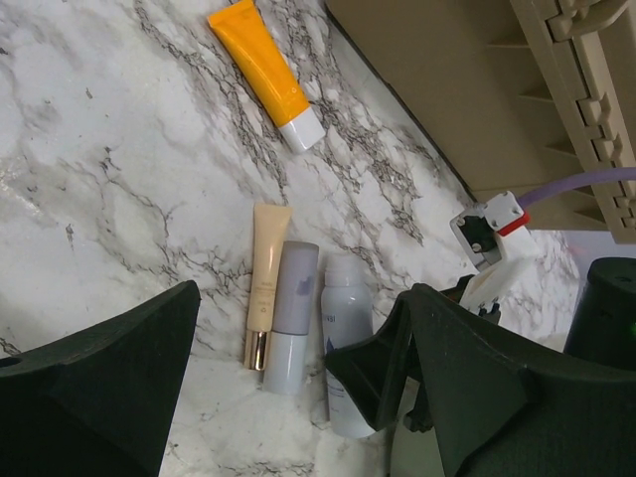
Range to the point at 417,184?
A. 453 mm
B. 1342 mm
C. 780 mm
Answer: A. 453 mm
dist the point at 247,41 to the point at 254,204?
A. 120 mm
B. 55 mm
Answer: A. 120 mm
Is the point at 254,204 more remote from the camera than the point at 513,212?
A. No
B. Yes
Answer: B. Yes
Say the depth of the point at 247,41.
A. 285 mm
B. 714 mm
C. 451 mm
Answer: A. 285 mm
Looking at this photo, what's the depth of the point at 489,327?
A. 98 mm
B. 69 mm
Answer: A. 98 mm
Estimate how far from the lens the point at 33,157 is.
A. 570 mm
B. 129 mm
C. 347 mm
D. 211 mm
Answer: D. 211 mm
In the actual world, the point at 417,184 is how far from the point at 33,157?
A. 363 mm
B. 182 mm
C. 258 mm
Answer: A. 363 mm
